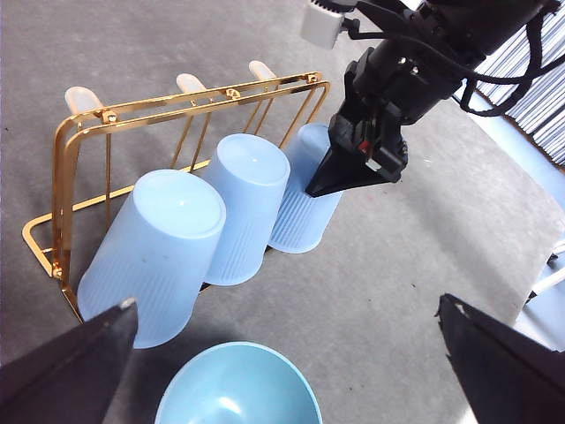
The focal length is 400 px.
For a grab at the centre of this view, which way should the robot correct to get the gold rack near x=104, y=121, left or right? left
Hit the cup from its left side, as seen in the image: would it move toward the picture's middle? yes
